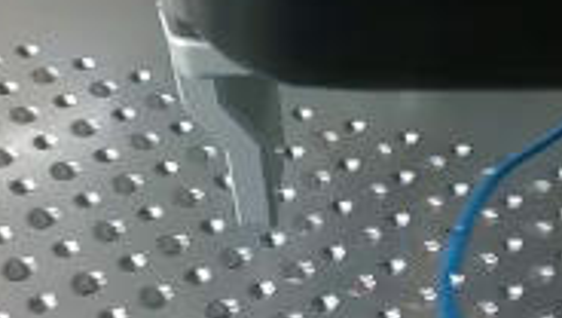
What's the additional depth of point (166, 47) compared with point (203, 233)? About 5.5 centimeters further away.
How far from the camera would you say point (416, 224) is? Around 31.3 centimeters.
Need depth of point (151, 218) from the camera. Around 30.1 centimeters.
How far off is point (407, 249) from whoever took this picture? 30.5 centimeters, roughly.
Tell me the distance between point (151, 218) and point (99, 47). 8.2 centimeters
Point (99, 178): more than 53 centimeters from the lens or not? Reply YES or NO. NO
Quick check: how far is point (166, 47) from point (203, 233)? ~8.8 centimeters
